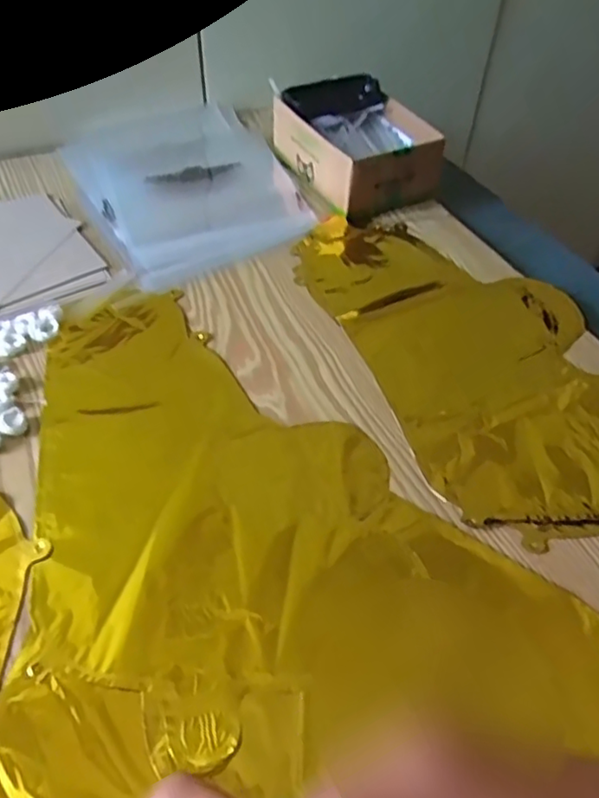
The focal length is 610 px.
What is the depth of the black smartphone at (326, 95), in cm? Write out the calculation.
Edges: (287, 105), (380, 85)
True span parallel to the image plane ≈ 11.1 cm
Span in pixels = √((380 - 287)² + (105 - 85)²) = 95 px
Distance = focal length · true span / span in pixels = 610 · 11.1 / 95 = 71.3 cm
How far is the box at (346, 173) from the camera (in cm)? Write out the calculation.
Edges: (272, 142), (445, 142)
True span parallel to the image plane ≈ 20.5 cm
Span in pixels = 445 - 272 = 173 px
Distance = focal length · true span / span in pixels = 610 · 20.5 / 173 = 72.3 cm
